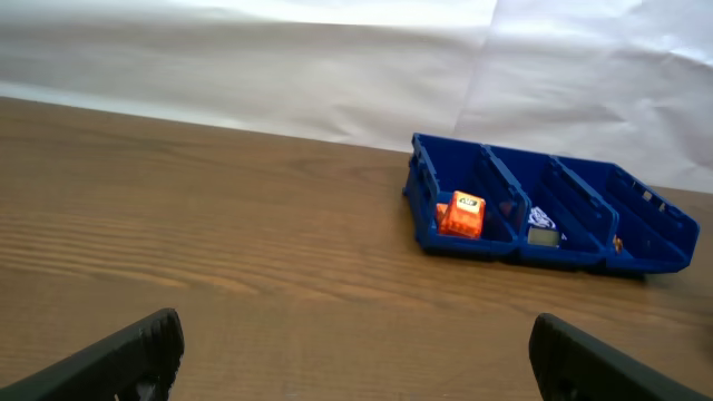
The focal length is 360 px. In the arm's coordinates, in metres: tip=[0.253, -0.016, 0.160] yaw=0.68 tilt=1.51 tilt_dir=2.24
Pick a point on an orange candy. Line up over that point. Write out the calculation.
Orange candy: at (462, 214)
Spot straight below the gripper: below the picture
Gap right in the picture ~ 0.127 m
Gap up in the picture ~ 0.275 m
Picture right, in the arm's axes = (cos(yaw), sin(yaw)) = (cos(0.68), sin(0.68)) = (0.778, 0.629)
Picture up, in the arm's axes = (-sin(yaw), cos(yaw)) = (-0.629, 0.778)
Move = gap right * picture right + gap up * picture up = 0.127 * (0.778, 0.629) + 0.275 * (-0.629, 0.778) = (-0.074, 0.294) m
Goal = tip + move = (0.253, -0.016) + (-0.074, 0.294) = (0.179, 0.278) m
Distance to move = sqrt((-0.074)**2 + 0.294**2) = 0.303 m
Lined up to begin with (within 0.02 m)? 0.303 >= 0.02, so no
